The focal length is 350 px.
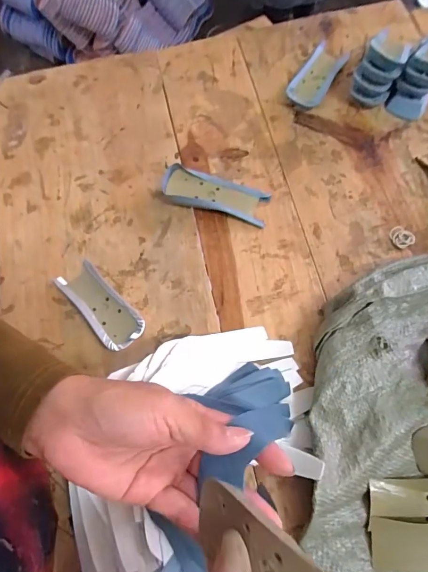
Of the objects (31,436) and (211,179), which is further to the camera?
(211,179)

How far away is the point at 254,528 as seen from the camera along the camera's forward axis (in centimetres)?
16.3

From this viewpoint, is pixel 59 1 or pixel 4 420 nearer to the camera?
pixel 4 420

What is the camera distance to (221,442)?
0.209 m

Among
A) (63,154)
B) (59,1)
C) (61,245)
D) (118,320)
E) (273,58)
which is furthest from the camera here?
(59,1)

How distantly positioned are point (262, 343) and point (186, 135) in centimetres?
29.3

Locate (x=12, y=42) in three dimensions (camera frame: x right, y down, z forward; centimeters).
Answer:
(-81.6, -97.3, 151.8)

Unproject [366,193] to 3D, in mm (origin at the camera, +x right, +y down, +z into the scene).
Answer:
(182, -108, 435)

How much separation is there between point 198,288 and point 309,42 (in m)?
0.406

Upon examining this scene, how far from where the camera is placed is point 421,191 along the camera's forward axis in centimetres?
43.6

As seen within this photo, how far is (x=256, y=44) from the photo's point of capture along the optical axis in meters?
0.537

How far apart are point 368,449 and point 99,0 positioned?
154.4cm

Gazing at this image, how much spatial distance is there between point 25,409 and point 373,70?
517 millimetres

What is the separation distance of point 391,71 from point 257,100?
163 mm

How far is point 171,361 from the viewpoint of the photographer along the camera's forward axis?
1.059 ft

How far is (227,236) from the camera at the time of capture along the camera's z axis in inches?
16.51

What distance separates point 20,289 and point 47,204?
0.370 ft

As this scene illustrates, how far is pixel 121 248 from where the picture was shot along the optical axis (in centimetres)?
41.5

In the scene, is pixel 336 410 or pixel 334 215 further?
pixel 334 215

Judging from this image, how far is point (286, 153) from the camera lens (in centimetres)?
46.5

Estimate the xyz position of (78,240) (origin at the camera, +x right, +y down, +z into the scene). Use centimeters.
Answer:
(-15.9, -5.0, 42.0)

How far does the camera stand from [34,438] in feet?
0.659

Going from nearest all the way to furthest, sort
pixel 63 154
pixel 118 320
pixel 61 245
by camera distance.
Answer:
pixel 118 320, pixel 61 245, pixel 63 154
